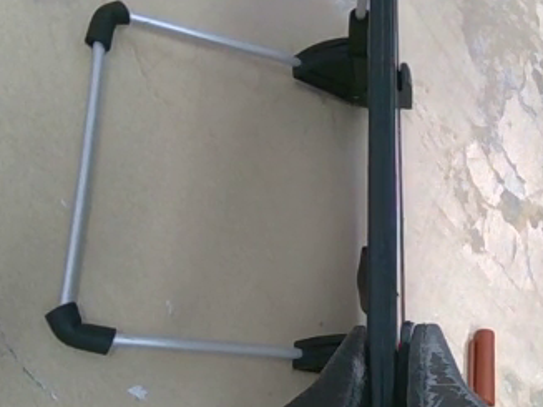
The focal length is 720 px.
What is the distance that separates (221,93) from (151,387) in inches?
5.82

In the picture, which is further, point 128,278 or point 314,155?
point 314,155

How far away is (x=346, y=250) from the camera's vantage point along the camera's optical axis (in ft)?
1.220

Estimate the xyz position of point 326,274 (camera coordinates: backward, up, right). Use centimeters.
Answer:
(-36.0, -3.6, 2.8)

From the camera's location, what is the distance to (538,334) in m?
0.411

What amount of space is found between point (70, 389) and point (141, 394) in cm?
2.6

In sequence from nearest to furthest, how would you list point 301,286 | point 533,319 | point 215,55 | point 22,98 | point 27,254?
1. point 27,254
2. point 22,98
3. point 301,286
4. point 215,55
5. point 533,319

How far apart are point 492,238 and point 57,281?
0.247m

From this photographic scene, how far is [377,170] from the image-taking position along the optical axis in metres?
0.145

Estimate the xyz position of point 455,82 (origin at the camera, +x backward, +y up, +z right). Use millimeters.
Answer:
(-462, 81, 122)

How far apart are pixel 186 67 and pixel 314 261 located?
113 mm

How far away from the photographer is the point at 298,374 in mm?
331

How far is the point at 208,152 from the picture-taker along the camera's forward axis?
355mm

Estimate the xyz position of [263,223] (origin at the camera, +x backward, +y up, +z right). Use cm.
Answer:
(-35.3, -1.0, -0.2)

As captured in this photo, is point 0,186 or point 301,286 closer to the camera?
point 0,186

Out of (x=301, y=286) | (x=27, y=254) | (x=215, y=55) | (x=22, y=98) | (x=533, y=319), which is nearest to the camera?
(x=27, y=254)

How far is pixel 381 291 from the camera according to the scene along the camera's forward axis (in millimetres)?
136

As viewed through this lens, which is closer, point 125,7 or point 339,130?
point 125,7

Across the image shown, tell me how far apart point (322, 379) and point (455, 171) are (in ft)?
1.114

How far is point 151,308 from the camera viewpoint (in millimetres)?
314

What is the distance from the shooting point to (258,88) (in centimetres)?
38.2

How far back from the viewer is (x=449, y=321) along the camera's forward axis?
382mm

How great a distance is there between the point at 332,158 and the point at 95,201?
12.7 cm
